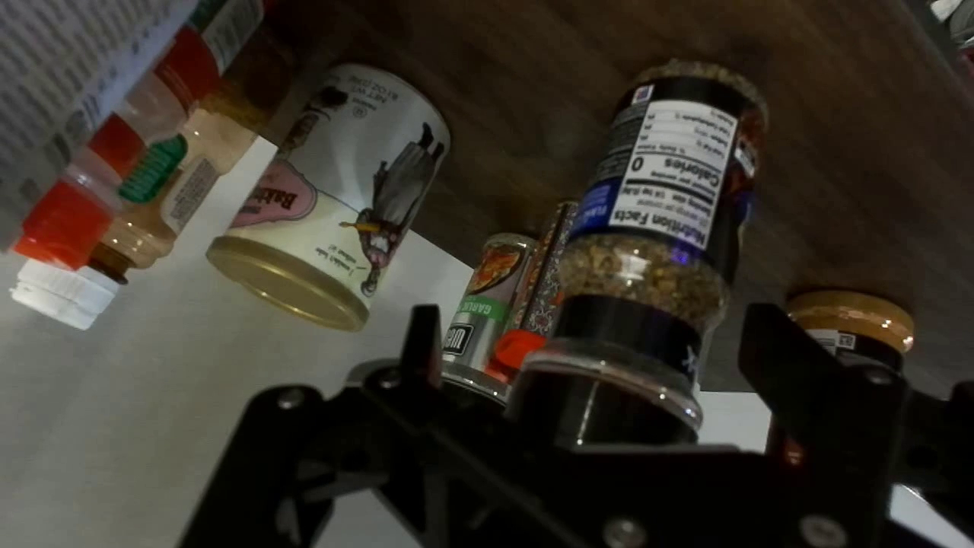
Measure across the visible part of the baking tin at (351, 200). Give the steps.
Physical size ≈ 6.0 cm
Opposite edges: (278, 155), (405, 234)
Size in the image = √((405 - 278)² + (234 - 155)²) = 150 px
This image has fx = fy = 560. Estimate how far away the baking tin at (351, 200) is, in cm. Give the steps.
Distance = focal length × physical size / size in the image = 560 × 6.0 / 150 = 22.4 cm
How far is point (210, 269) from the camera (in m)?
0.413
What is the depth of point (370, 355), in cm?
47.1
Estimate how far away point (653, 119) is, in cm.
17.5
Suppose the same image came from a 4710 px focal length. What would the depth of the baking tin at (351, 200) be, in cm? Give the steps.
Distance = focal length × physical size / size in the image = 4710 × 6.0 / 150 = 188.4 cm
